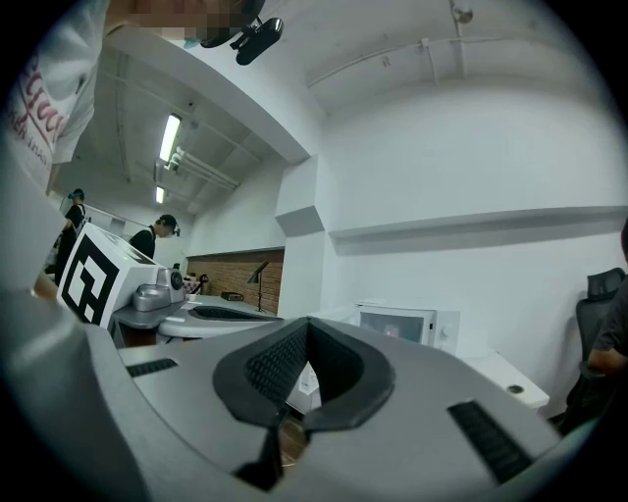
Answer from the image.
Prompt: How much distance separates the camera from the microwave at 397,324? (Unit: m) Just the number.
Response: 0.584

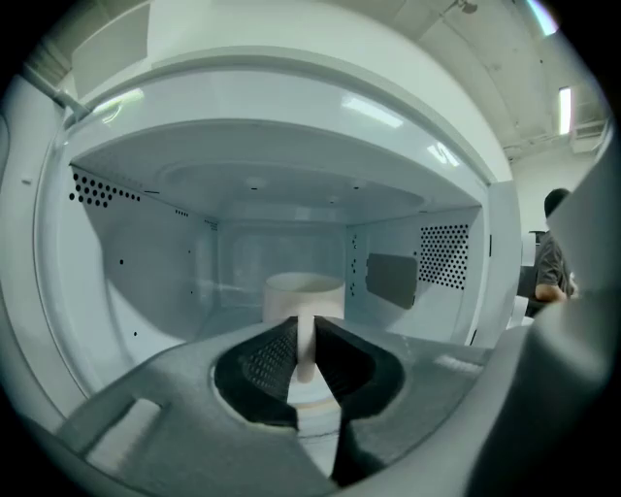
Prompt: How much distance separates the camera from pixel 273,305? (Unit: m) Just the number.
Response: 0.118

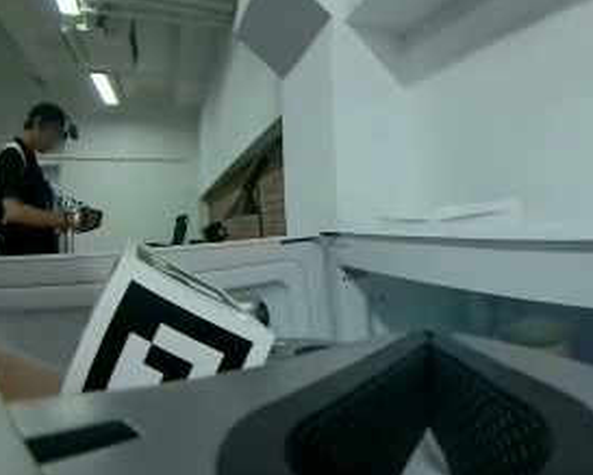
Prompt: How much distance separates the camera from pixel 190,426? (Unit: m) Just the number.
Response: 0.072

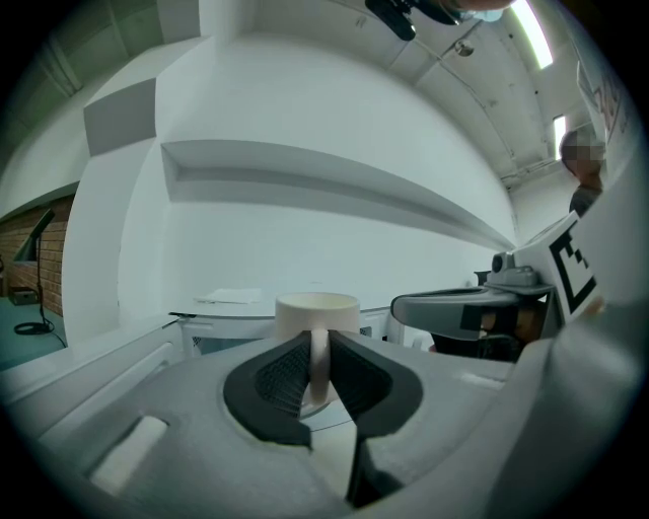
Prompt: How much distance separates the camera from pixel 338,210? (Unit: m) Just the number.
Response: 0.631

